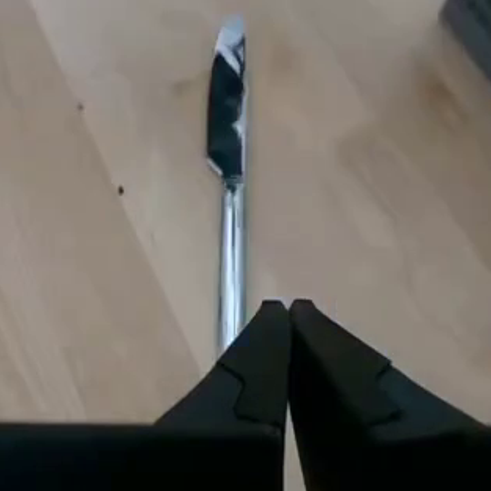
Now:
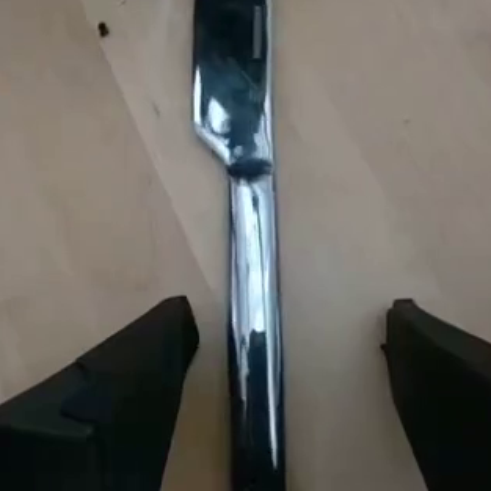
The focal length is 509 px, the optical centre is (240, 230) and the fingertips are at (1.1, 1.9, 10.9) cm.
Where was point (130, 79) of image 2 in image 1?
[137, 217]
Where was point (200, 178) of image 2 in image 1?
[185, 278]
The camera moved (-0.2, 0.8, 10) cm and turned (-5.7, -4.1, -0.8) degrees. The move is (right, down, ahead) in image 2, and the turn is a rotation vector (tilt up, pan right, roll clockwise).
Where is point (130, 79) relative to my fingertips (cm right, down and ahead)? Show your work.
In image 1: (137, 217)
Lens distortion: small
With the camera's turn undone = (137, 217) rotated by (5.7, 4.1, 0.8) degrees = (174, 165)
Disparity in y = 165 − 79 = 86 px
Pixels from centre = 165 − 230 = -65 px
Depth = (focal length × move down − pixels from centre × move ahead) / disparity = (509 × 0.8 − (-65) × 10) / 86 = (407.2 − (-650)) / 86 = 1057.2 / 86 = 12.3 cm
Right of the camera = (x − centre x) × depth / focal length = (130 − 240) × 12.3 / 509 = -2.7 cm
Down from the camera = (y − centre y) × depth / focal length = (79 − 230) × 12.3 / 509 = -3.6 cm
Offset = (right, down, depth) − fingertips = (-2.7, -3.6, 12.3) − (1.1, 1.9, 10.9) = (-3.8, -5.5, 1.4) cm
Is that point where the fingertips would close? no
